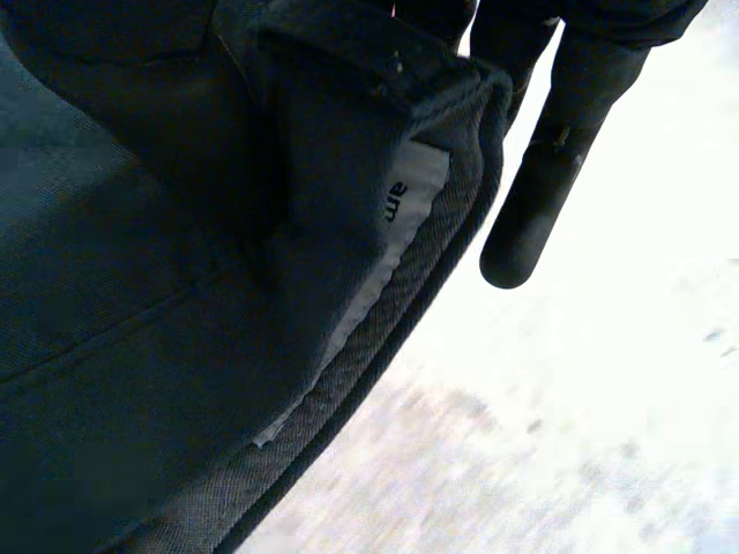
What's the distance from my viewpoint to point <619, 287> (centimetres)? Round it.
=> About 55 cm.
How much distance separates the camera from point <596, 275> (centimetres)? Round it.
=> About 55 cm.
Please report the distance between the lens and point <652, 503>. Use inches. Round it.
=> About 19 in.
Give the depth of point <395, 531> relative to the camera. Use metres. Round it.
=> About 0.46 m.
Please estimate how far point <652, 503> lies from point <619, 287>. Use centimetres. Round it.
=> About 24 cm.
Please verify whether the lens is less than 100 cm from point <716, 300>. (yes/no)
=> Yes.
